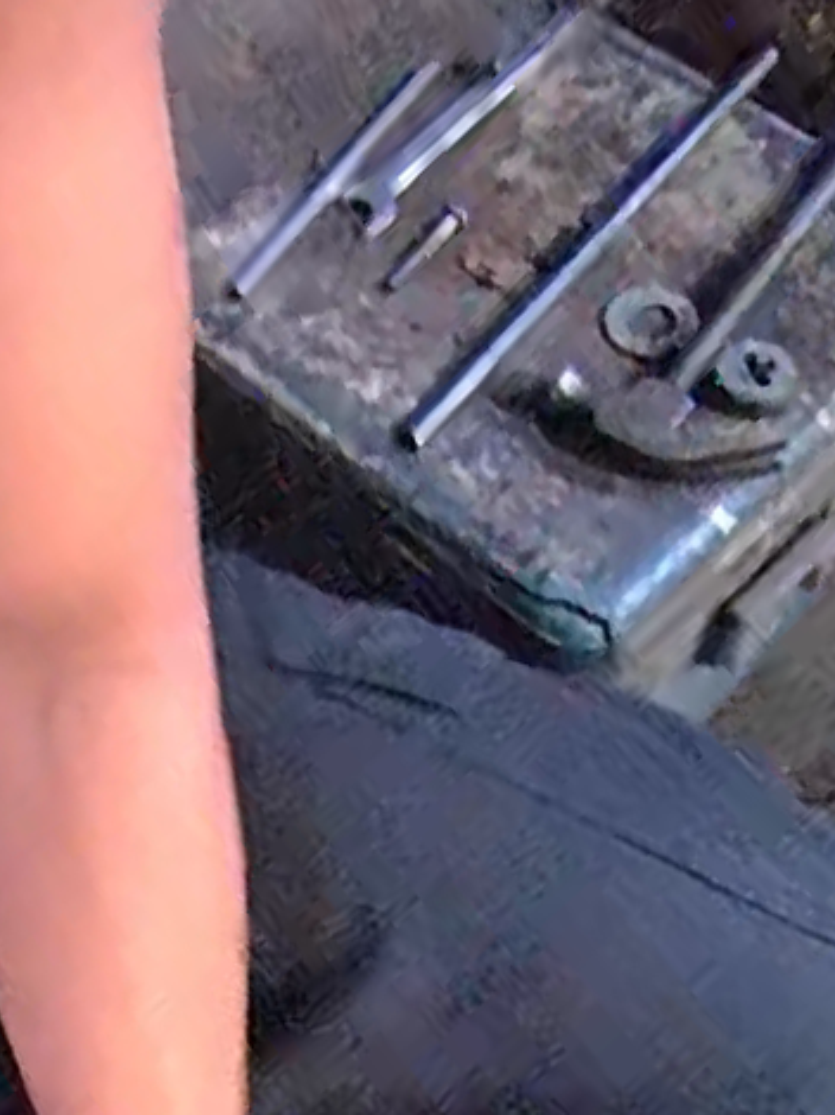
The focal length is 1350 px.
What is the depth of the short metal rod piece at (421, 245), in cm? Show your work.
Edges: (380, 285), (463, 209)
True size: about 5.7 cm
Apparent size = sqrt((463 - 380)^2 + (285 - 209)^2) = 113 px
Distance = focal length * true size / apparent size = 1350 * 5.7 / 113 = 68.1 cm
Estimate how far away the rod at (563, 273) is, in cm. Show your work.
Edges: (774, 48), (404, 446)
True size: about 27.0 cm
Apparent size = sqrt((774 - 404)^2 + (446 - 48)^2) = 543 px
Distance = focal length * true size / apparent size = 1350 * 27.0 / 543 = 67.1 cm
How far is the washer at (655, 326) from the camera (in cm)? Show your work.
Edges: (599, 321), (699, 321)
True size: about 4.9 cm
Apparent size = 699 - 599 = 100 px
Distance = focal length * true size / apparent size = 1350 * 4.9 / 100 = 66.2 cm
